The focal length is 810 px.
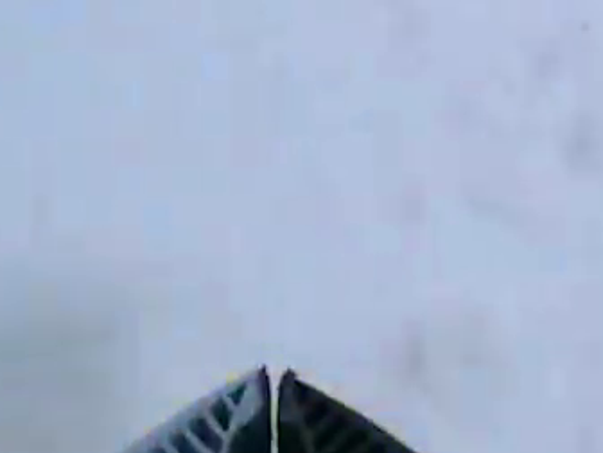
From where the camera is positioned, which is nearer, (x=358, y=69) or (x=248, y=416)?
(x=248, y=416)

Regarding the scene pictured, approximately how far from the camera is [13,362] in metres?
0.16

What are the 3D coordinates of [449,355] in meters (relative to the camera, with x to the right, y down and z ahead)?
(0.030, 0.026, 0.165)

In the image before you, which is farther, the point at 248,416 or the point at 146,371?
the point at 146,371

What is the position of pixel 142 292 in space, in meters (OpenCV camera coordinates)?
(-0.032, 0.013, 0.164)

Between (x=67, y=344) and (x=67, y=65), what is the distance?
0.06m

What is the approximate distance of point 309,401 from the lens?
0.393 ft

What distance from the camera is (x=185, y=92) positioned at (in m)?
0.17

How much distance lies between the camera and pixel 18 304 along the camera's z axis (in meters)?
0.16

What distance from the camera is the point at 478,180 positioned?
0.553 feet

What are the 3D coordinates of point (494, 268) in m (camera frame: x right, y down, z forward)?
(0.039, 0.009, 0.167)

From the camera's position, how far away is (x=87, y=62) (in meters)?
0.17

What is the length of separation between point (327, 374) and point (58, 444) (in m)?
0.06

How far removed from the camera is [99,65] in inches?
6.60

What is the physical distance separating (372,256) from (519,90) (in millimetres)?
46

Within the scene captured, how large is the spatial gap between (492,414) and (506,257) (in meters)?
0.03

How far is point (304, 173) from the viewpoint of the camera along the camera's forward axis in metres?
0.17

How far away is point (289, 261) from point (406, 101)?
0.04m

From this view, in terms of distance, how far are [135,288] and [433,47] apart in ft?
0.26

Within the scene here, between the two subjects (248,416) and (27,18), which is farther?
(27,18)

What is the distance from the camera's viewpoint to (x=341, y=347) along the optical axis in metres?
0.16
